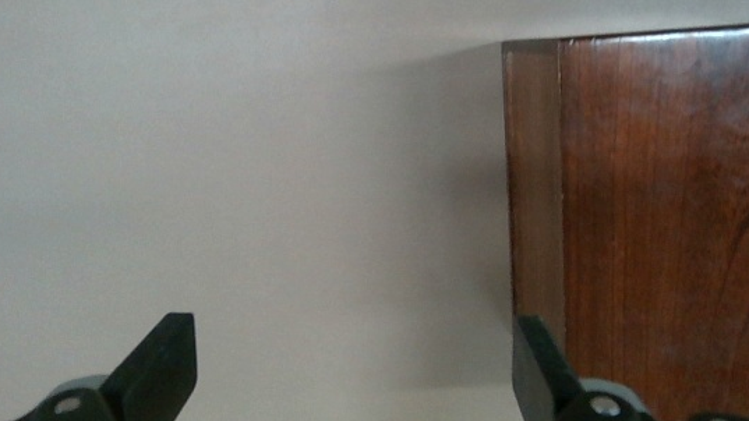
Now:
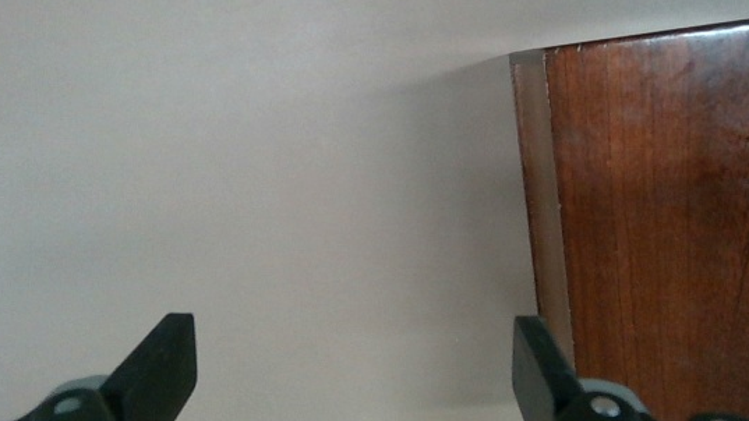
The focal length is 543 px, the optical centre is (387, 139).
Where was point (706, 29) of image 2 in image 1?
[714, 30]
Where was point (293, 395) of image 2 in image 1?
[262, 376]
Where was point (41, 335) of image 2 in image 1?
out of view
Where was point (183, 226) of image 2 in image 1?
[153, 201]
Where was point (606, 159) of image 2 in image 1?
[610, 152]
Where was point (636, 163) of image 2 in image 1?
[639, 157]
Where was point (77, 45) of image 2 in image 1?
[42, 1]
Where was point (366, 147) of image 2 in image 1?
[351, 127]
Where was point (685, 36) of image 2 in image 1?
[695, 36]
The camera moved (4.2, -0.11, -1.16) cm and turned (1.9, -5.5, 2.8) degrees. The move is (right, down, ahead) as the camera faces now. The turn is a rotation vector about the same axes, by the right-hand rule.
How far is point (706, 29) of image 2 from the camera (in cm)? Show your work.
In image 1: (714, 30)
Lens distortion: small
Corrected for the turn = (714, 30) rotated by (-1.9, 5.5, -2.8) degrees = (781, 24)
Shift in x = 781 - 706 = 75 px
Pixels from centre = 781 - 387 = 394 px
Depth = (focal length × move right - pixels from centre × move ahead) / shift = (543 × 4.2 - 394 × (-1.16)) / 75 = (2280.6 - (-457.04)) / 75 = 2737.64 / 75 = 36.5 cm
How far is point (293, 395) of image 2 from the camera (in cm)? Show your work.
In image 1: (262, 376)
Lens distortion: small
Corrected for the turn = (262, 376) rotated by (-1.9, 5.5, -2.8) degrees = (326, 398)
Shift in x = 326 - 293 = 33 px
Pixels from centre = 326 - 387 = -61 px
Depth = (focal length × move right - pixels from centre × move ahead) / shift = (543 × 4.2 - (-61) × (-1.16)) / 33 = (2280.6 - 70.76) / 33 = 2209.84 / 33 = 67.0 cm
